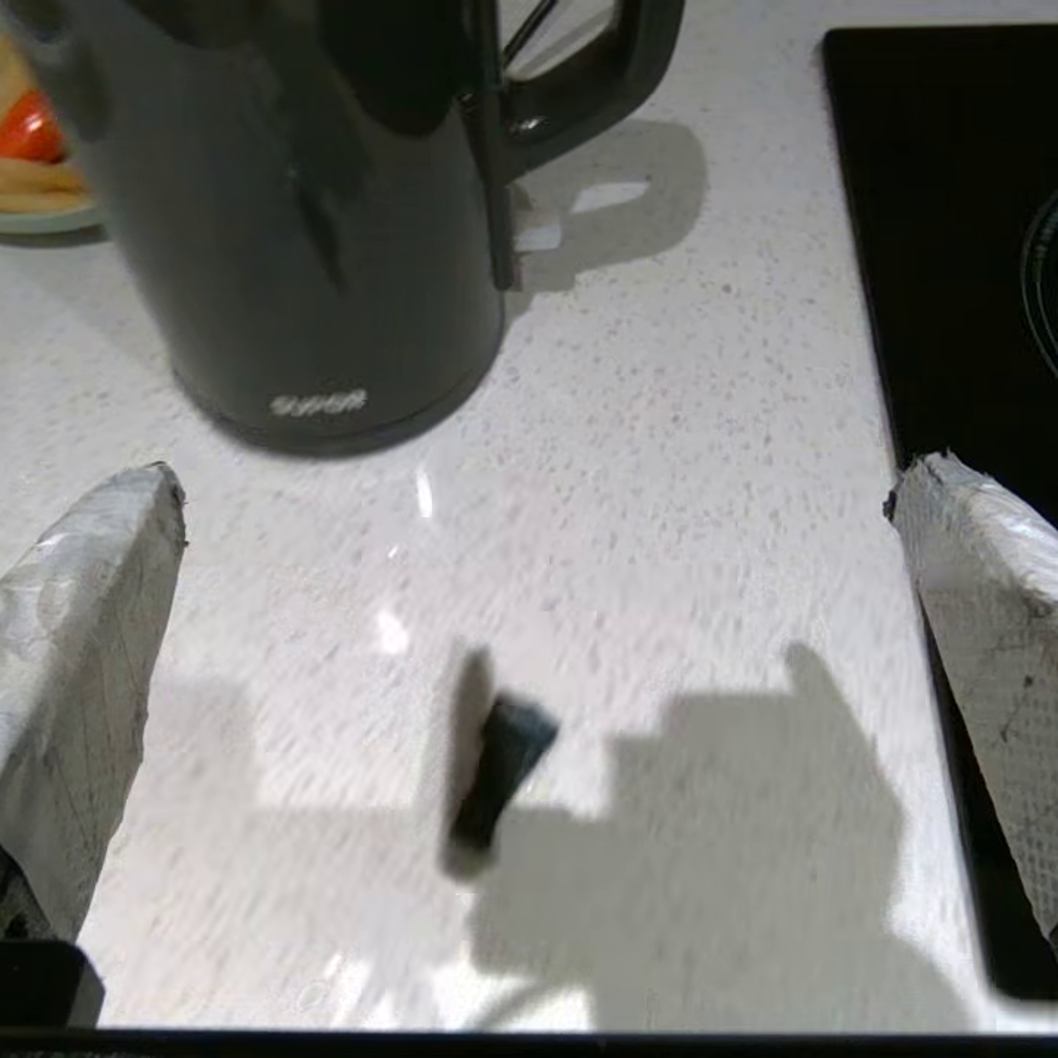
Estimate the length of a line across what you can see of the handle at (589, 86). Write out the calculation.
Actual size ≈ 2.4 cm
Edges: (568, 58), (615, 120)
Size in the image = √((615 − 568)² + (120 − 58)²) = 78 px
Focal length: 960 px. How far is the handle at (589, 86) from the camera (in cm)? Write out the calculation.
Distance = focal length × actual size / size in the image = 960 × 2.4 / 78 = 29.5 cm
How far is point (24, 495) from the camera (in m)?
0.371
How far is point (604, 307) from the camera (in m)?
0.399
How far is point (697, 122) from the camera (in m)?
0.446
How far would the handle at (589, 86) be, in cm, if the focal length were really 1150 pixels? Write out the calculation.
Distance = focal length × actual size / size in the image = 1150 × 2.4 / 78 = 35.4 cm
